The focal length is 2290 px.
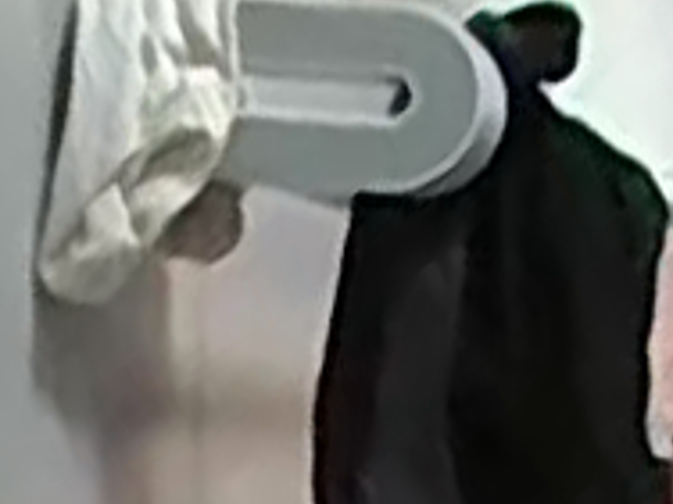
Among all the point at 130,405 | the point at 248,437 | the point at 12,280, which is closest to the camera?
the point at 12,280

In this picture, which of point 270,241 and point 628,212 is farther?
point 270,241

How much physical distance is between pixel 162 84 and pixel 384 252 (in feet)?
0.25

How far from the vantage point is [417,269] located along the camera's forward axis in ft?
2.09

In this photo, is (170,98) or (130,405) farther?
(130,405)

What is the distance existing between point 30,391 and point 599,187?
16.8cm

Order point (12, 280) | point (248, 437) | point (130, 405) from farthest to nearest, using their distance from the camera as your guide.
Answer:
point (248, 437)
point (130, 405)
point (12, 280)

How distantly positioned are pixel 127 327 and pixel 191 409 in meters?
0.08

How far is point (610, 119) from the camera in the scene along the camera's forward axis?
0.93 m

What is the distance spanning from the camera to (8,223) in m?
0.62

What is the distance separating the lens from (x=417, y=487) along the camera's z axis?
637mm

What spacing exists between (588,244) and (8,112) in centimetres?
16.3

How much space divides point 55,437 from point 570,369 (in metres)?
0.14

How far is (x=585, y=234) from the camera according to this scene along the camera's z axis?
0.65 meters

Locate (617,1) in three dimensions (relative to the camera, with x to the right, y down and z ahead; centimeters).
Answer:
(11.1, -9.9, 90.6)

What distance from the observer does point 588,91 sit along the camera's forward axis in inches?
36.34

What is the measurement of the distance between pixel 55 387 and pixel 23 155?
0.229 feet

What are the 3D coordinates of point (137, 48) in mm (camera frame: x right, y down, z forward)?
(-53, -55, 626)

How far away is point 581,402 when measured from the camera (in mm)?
633

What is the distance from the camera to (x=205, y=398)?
0.76m

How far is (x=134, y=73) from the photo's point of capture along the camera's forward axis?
62.3 centimetres

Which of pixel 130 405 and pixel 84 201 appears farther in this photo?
pixel 130 405

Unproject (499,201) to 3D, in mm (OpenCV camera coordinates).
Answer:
(47, -14, 659)
